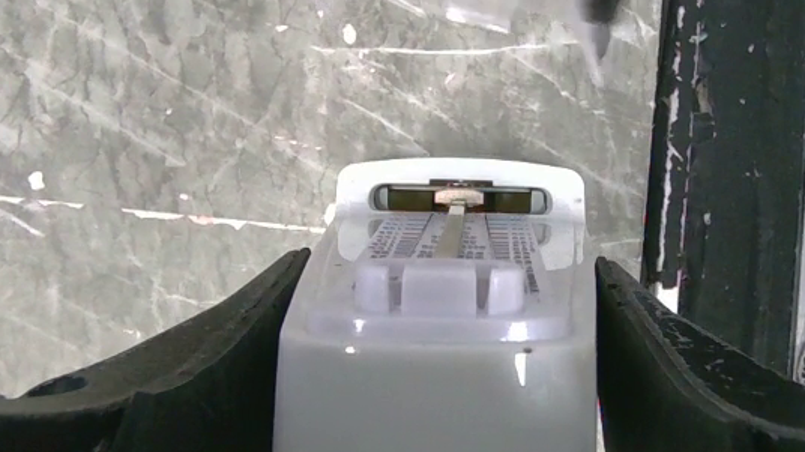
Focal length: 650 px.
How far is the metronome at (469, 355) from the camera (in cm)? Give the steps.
Real size: about 3.9 cm
Endpoints: (278, 355), (595, 355)
Apparent size = 595 - 278 = 317 px
Distance = focal length * real size / apparent size = 650 * 3.9 / 317 = 8.0 cm
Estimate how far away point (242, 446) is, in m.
0.094
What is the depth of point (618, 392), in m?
0.117
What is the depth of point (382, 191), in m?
0.203
